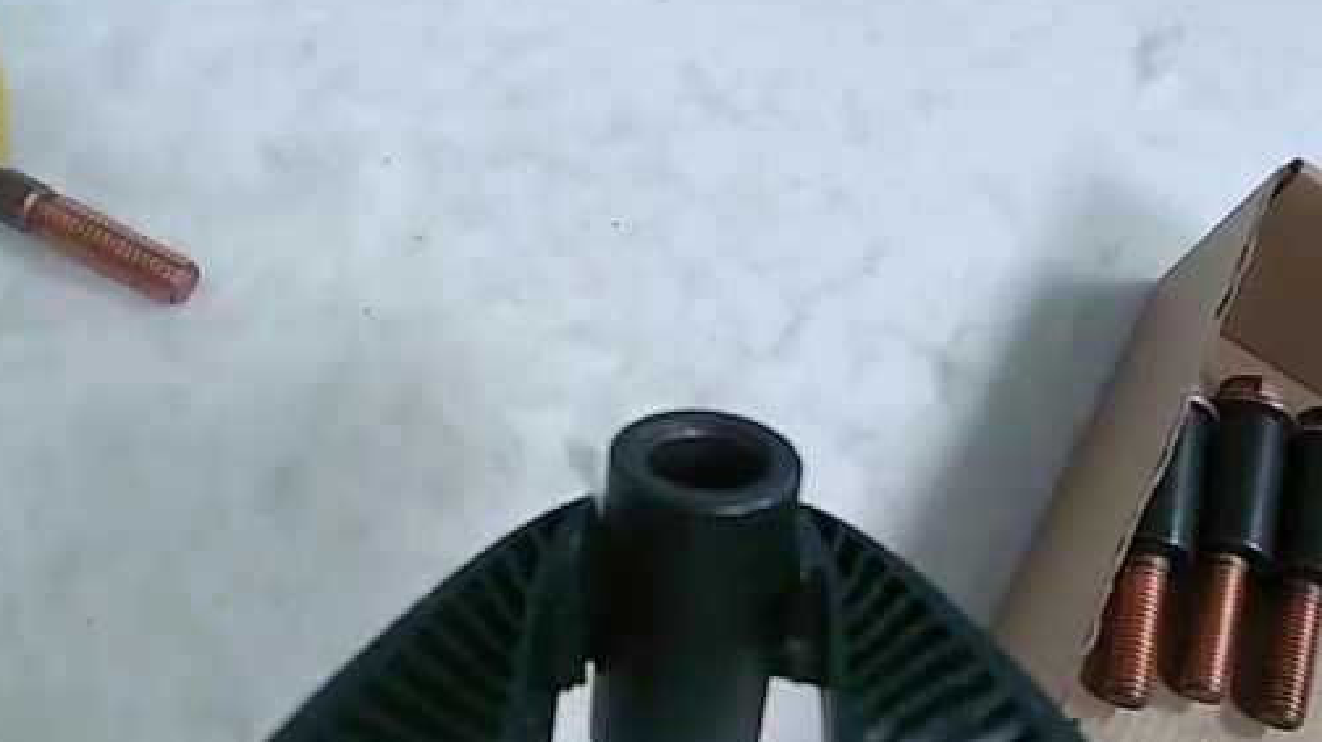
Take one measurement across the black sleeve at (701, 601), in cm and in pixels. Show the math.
Physical span ≈ 2.2 cm
Edge pixels: (591, 601), (801, 601)
Span in the image = 801 - 591 = 210 px
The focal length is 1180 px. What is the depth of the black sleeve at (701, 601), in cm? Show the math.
Depth = focal length * physical span / span in the image = 1180 * 2.2 / 210 = 12.4 cm
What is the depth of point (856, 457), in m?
0.241
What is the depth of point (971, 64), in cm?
31.1
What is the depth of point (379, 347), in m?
0.223
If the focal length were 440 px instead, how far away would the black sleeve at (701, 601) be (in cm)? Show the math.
Depth = focal length * physical span / span in the image = 440 * 2.2 / 210 = 4.6 cm
